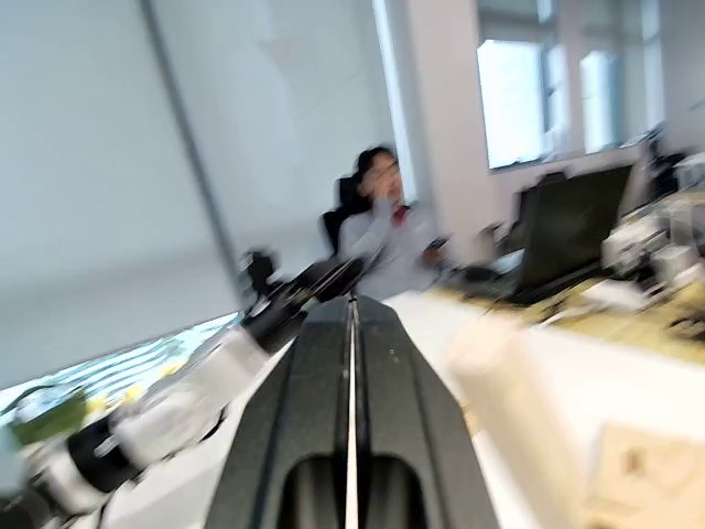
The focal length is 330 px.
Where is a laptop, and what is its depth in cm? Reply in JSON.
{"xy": [574, 212], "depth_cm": 66.2}
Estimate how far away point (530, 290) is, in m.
0.705
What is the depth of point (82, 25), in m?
1.236
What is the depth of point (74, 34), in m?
1.228
